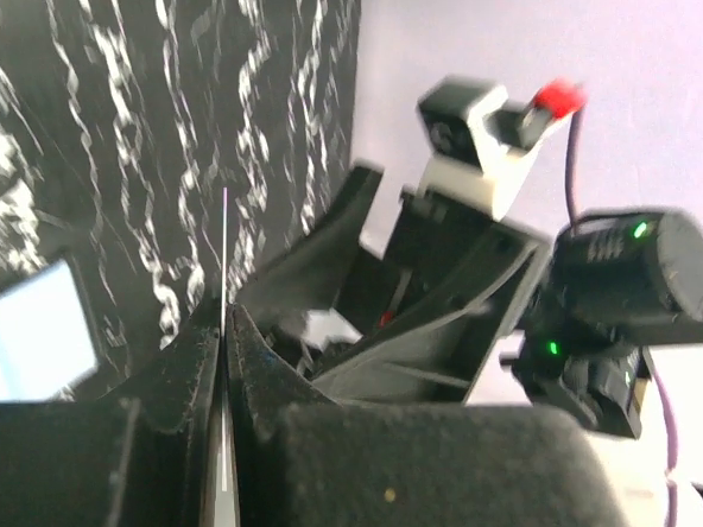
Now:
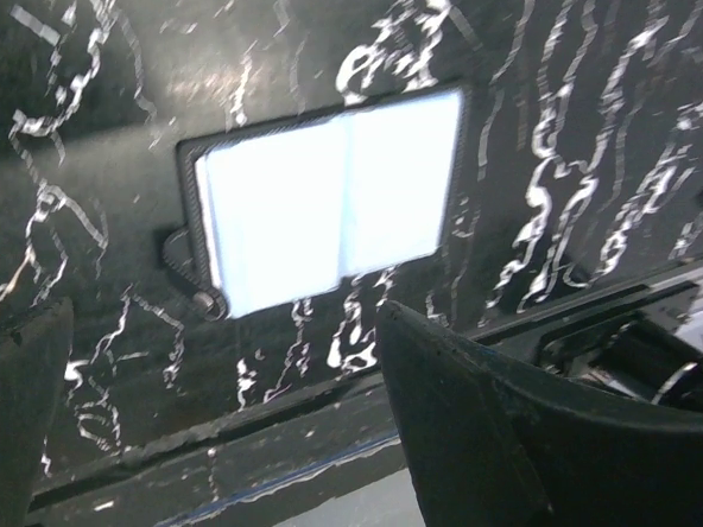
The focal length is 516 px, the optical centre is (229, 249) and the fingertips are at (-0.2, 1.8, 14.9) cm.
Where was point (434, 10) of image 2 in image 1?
[20, 218]
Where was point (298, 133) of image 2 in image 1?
out of view
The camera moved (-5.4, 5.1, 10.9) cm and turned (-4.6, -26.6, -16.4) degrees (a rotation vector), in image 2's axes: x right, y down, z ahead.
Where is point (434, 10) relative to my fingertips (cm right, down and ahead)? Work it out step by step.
Match in image 1: (20, 218)
Lens distortion: small
Without the rotation = (20, 218) rotated by (4.6, 26.6, 16.4) degrees = (288, 158)
Shift in y = 158 - 10 = 148 px
Pixels from centre = 158 - 249 = -91 px
Depth = (focal length * move down - pixels from centre * move ahead) / shift = (516 * 5.1 - (-91) * 10.9) / 148 = (2631.6 - (-991.9)) / 148 = 3623.5 / 148 = 24.5 cm
Right of the camera: about 9.8 cm
Down from the camera: about -11.5 cm
From the fingertips = (right, down, depth) - fingertips = (9.8, -11.5, 24.5) - (-0.2, 1.8, 14.9) = (10.0, -13.3, 9.6) cm
Would the fingertips close on that exact spot? no
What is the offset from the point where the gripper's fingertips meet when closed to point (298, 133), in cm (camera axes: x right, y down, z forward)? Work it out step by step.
Match in image 1: out of view, so can't triangulate
Depth: about 23.5 cm
Right of the camera = (x - centre x) * depth / focal length = (298 - 229) * 23.5 / 516 = 3.1 cm
Down from the camera = (y - centre y) * depth / focal length = (133 - 249) * 23.5 / 516 = -5.3 cm
From the fingertips = (right, down, depth) - fingertips = (3.1, -5.3, 23.5) - (-0.2, 1.8, 14.9) = (3.3, -7.1, 8.6) cm
Would the fingertips close on that exact spot? no
